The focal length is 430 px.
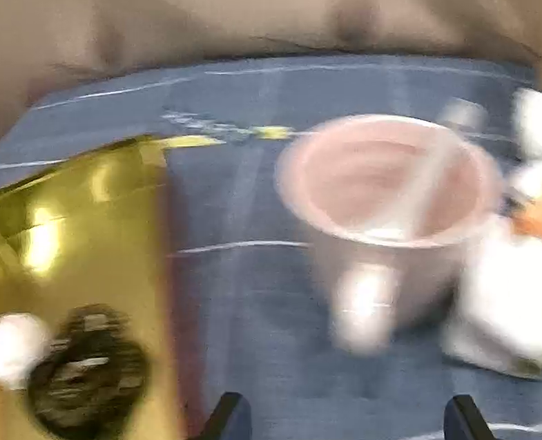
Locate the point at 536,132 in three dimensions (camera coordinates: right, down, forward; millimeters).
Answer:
(195, -73, 269)

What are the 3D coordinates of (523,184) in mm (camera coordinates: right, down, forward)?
(170, -30, 254)

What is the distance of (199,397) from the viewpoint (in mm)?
191

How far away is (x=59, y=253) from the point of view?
0.951ft

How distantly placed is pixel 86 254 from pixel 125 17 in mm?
305

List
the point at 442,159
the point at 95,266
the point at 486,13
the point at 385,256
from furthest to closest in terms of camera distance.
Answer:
1. the point at 486,13
2. the point at 95,266
3. the point at 442,159
4. the point at 385,256

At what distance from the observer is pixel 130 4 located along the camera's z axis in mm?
425

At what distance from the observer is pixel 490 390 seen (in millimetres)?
169

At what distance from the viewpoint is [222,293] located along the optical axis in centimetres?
24.3

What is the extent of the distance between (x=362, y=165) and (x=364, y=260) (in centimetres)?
8.0

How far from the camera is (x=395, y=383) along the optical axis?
186mm

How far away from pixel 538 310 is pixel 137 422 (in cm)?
21.0

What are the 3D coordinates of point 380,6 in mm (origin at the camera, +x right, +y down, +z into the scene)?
(107, -236, 408)

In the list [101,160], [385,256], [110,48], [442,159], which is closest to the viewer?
[385,256]

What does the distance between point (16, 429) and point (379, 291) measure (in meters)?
0.22

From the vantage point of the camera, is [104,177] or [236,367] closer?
[236,367]

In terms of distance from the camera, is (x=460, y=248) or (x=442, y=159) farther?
(x=442, y=159)

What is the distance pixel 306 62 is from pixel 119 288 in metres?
0.31

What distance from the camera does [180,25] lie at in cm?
44.4

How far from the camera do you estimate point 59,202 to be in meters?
0.31

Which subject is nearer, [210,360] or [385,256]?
[385,256]

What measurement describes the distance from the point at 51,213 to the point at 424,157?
28.0 cm

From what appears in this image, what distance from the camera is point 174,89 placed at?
443mm
